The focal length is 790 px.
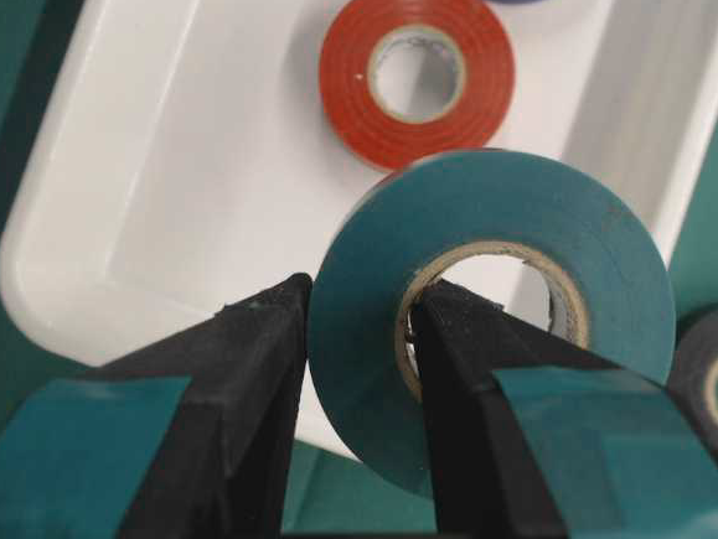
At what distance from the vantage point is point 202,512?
7.4 cm

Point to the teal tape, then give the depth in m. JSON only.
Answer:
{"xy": [490, 202], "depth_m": 0.134}

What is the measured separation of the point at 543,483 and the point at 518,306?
24.4 centimetres

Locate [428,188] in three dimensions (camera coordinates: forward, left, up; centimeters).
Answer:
(13.4, -1.2, 1.4)

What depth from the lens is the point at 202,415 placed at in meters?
0.083

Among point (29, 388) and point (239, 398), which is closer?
point (239, 398)

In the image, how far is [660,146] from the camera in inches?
11.23

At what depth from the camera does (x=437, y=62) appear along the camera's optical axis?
12.24 inches

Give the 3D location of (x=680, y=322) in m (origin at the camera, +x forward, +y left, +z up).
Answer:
(0.311, -0.126, -0.021)

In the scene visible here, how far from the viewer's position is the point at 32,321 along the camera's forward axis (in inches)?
11.06

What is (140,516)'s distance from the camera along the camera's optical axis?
0.069 meters

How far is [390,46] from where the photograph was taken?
0.303m

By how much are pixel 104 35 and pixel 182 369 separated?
0.720ft

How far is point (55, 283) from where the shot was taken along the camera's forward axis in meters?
0.294

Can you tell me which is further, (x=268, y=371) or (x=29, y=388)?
(x=29, y=388)

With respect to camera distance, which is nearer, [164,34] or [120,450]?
[120,450]

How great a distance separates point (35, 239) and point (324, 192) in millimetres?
110

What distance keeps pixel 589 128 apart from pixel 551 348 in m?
0.228
